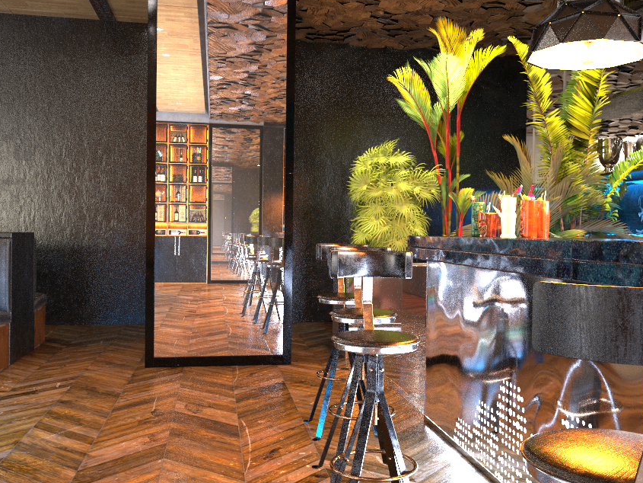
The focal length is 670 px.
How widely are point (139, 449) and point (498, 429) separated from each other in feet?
6.22

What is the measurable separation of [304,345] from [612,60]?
441 cm

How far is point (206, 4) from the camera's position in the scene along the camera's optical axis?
586 centimetres

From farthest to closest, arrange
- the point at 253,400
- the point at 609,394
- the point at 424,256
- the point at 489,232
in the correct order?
the point at 253,400
the point at 424,256
the point at 489,232
the point at 609,394

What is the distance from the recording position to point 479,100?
30.0 feet

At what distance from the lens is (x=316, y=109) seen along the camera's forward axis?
28.8ft

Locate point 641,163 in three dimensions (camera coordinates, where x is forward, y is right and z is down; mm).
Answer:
(6867, 3307, -806)

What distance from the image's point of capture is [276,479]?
126 inches

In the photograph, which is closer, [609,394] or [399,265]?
[609,394]

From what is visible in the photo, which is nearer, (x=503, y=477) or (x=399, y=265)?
(x=399, y=265)

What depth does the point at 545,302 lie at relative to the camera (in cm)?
100

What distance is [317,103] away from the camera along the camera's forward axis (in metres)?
8.79

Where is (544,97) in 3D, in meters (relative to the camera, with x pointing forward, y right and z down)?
(6.81, 2.27, -1.46)

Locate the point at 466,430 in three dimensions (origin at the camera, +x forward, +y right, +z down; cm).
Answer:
(361, 78, 102)

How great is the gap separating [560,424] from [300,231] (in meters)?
6.38

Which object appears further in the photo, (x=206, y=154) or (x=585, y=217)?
(x=585, y=217)

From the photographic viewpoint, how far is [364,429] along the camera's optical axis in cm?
241

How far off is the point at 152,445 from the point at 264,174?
285 centimetres

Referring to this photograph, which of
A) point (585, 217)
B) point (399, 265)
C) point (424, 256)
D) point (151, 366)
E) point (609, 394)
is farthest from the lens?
point (585, 217)

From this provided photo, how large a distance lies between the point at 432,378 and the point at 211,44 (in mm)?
3499

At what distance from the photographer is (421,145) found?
355 inches

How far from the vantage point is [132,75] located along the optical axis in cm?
842

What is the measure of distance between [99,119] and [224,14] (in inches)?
124
